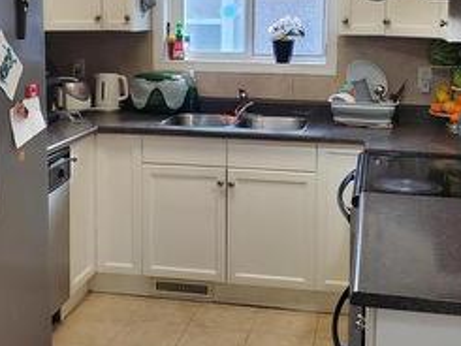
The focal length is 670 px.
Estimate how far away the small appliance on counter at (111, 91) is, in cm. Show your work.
Edges: (110, 72), (110, 111)
Real size ≈ 21.4 cm
Apparent size = 111 - 72 = 39 px
Distance from the camera = focal length * real size / apparent size = 670 * 21.4 / 39 = 367.6 cm
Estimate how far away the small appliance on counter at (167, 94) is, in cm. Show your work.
Edges: (128, 91), (197, 94)
Real size ≈ 36.9 cm
Apparent size = sqrt((197 - 128)^2 + (94 - 91)^2) = 69 px
Distance from the camera = focal length * real size / apparent size = 670 * 36.9 / 69 = 358.3 cm
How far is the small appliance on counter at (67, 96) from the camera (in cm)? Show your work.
Edges: (47, 96), (91, 96)
Real size ≈ 23.2 cm
Apparent size = 91 - 47 = 44 px
Distance from the camera = focal length * real size / apparent size = 670 * 23.2 / 44 = 353.3 cm
